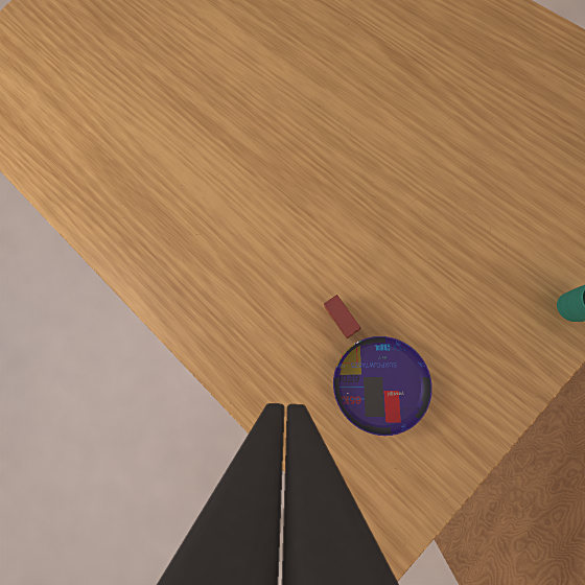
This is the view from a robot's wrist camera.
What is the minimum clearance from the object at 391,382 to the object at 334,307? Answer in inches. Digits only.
0.4
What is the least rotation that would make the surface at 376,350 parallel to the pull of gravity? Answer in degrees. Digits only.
89
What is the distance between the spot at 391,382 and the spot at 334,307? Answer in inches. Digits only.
4.9
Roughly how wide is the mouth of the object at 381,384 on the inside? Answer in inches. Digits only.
4.8
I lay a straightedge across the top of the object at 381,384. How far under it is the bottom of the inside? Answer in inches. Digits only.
0.6
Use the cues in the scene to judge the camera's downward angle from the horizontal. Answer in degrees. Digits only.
77
